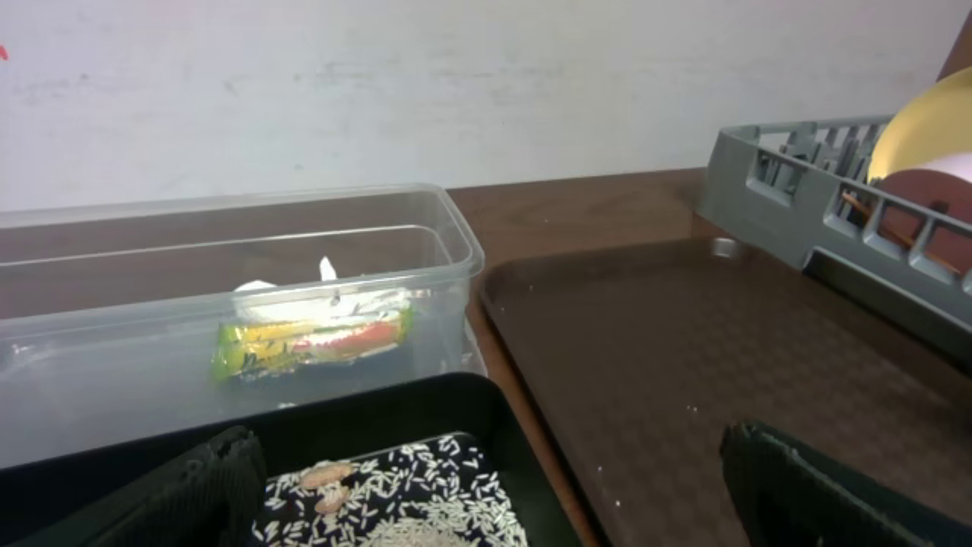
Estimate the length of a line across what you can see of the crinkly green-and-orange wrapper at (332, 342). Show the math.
Real span: about 9.7 cm
Endpoints: (216, 352), (405, 336)
Span in pixels = sqrt((405 - 216)^2 + (352 - 336)^2) = 190 px
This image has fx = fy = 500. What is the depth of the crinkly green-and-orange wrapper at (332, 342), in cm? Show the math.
Depth = focal length * real span / span in pixels = 500 * 9.7 / 190 = 25.5 cm
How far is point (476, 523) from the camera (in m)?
0.25
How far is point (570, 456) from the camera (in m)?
0.28
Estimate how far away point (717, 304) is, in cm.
42.7
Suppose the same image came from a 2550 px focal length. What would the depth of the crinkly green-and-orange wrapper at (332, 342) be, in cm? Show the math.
Depth = focal length * real span / span in pixels = 2550 * 9.7 / 190 = 130.2 cm
